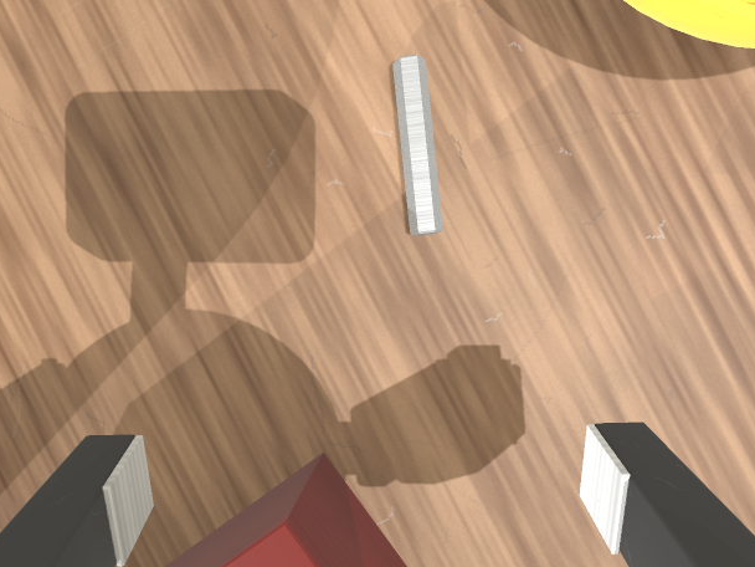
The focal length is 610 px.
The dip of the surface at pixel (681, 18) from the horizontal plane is 80°.
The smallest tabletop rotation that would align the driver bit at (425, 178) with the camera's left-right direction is 84°.
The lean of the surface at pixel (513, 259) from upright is 90°.
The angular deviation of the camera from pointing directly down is 4°.
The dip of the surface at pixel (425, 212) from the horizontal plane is 0°.
